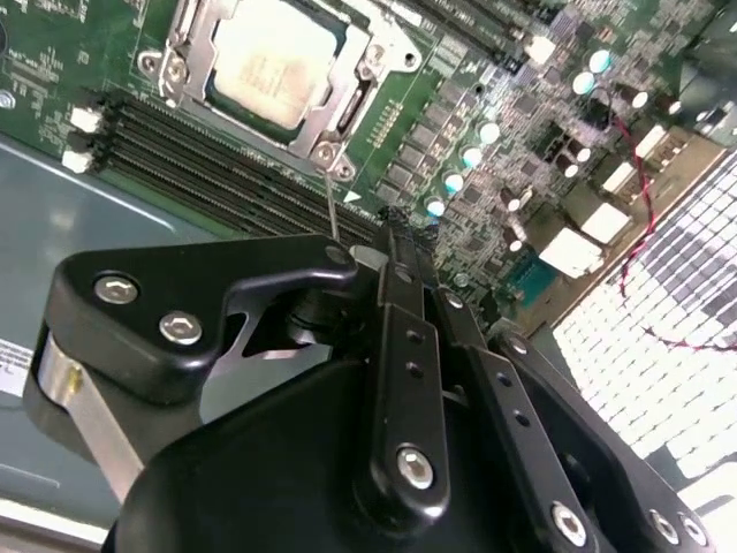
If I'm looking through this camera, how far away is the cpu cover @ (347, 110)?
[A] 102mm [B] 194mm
[B] 194mm
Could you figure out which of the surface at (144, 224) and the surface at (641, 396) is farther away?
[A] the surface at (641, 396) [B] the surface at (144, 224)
[B] the surface at (144, 224)
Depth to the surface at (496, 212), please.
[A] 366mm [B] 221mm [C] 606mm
[B] 221mm
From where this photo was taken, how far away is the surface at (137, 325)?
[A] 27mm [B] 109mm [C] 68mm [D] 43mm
[C] 68mm
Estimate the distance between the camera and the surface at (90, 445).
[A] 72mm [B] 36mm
[A] 72mm
